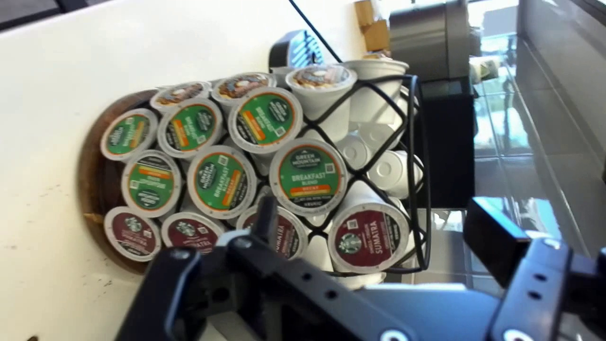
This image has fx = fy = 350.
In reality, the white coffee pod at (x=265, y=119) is 5.0 cm wide.
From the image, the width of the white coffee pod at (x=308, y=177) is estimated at 4.9 cm.
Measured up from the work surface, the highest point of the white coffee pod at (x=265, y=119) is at 19.6 cm.
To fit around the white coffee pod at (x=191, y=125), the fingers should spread 5.0 cm.
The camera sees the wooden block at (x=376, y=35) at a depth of 132.7 cm.
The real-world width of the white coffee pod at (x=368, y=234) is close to 4.9 cm.
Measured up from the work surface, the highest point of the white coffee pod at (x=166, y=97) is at 11.0 cm.
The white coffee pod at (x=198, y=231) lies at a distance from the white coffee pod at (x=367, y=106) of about 15.1 cm.
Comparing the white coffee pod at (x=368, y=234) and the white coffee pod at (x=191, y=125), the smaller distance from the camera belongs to the white coffee pod at (x=368, y=234).
